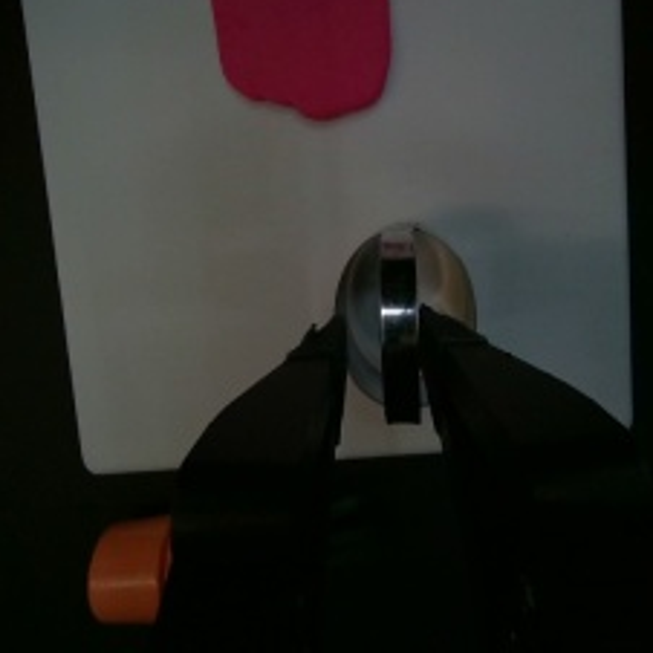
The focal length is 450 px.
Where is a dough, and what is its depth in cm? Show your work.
Pixel: (299, 15)
Endpoints: (214, 20), (387, 10)
Size in pixels = √((387 − 214)² + (20 − 10)²) = 173 px
Real size ≈ 7.6 cm
Depth = focal length × real size ÷ size in pixels = 450 × 7.6 ÷ 173 = 19.8 cm
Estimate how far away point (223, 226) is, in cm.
20.8
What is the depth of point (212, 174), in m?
0.21
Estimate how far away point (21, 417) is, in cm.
23.3
